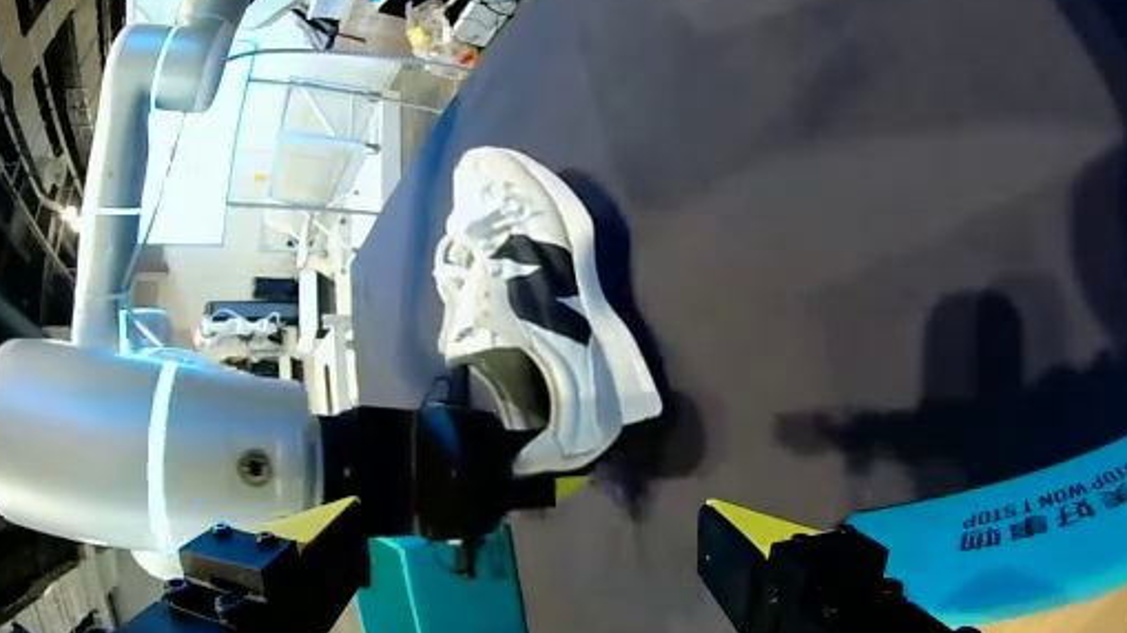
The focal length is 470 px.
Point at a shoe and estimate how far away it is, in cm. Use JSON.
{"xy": [534, 330], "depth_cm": 32.2}
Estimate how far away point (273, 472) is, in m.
0.178
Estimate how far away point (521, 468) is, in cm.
29.9
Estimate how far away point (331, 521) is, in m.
0.089
